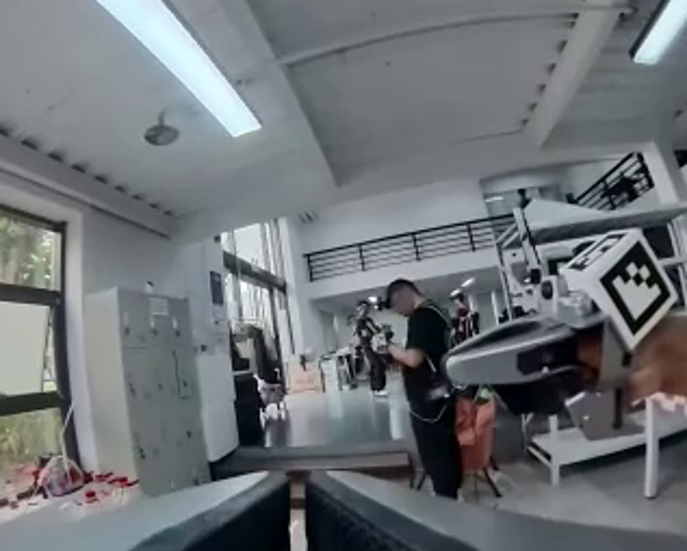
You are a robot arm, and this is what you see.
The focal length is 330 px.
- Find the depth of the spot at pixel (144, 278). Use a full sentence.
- From the lens, the spot at pixel (144, 278) is about 2.94 m away.
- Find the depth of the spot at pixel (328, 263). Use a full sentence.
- Seen from the camera, the spot at pixel (328, 263) lies at a depth of 5.81 m.
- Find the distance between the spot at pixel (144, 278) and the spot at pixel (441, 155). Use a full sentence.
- The distance separating the spot at pixel (144, 278) and the spot at pixel (441, 155) is roughly 3.24 m.
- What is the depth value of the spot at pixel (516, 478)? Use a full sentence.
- The depth at the spot at pixel (516, 478) is 2.16 m.
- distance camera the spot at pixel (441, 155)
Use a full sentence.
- Measured from the camera, the spot at pixel (441, 155) is 3.18 m away.
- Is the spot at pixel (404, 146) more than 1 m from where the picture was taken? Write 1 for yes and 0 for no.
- 1
